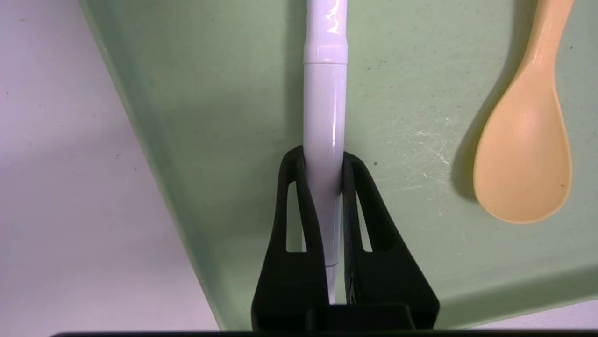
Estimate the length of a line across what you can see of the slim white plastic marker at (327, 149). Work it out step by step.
Real span ≈ 1.8 cm
Endpoints: (303, 149), (343, 150)
Span in pixels = √((343 − 303)² + (150 − 149)²) = 40 px
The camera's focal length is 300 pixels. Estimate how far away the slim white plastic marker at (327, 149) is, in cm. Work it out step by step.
Distance from the camera = focal length × real span ÷ span in pixels = 300 × 1.8 ÷ 40 = 13.5 cm
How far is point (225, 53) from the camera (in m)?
0.118
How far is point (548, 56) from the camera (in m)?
0.114
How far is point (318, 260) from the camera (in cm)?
9.4
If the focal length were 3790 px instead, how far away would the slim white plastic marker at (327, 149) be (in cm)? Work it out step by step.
Distance from the camera = focal length × real span ÷ span in pixels = 3790 × 1.8 ÷ 40 = 170.6 cm
